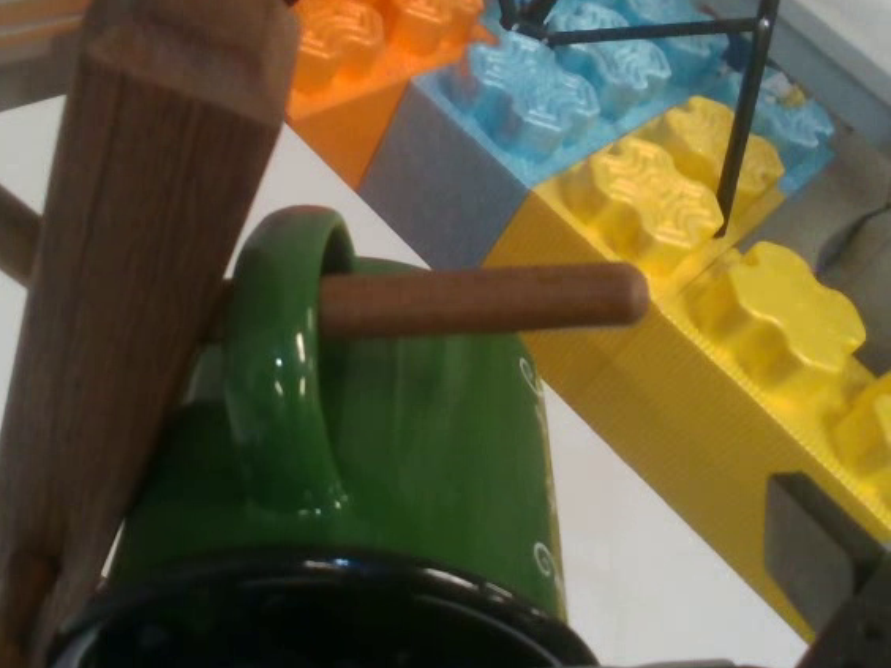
In the real world, the longest dimension of the wooden peg is about 4.4 cm.
The real-world distance between the slanted post near (141, 289) and the wooden peg near (488, 299) is approximately 4.5 cm.
Seen from the camera, of the green mug and the slanted post the further one is the green mug.
Looking through the camera, the wooden peg is about 12.9 cm away.
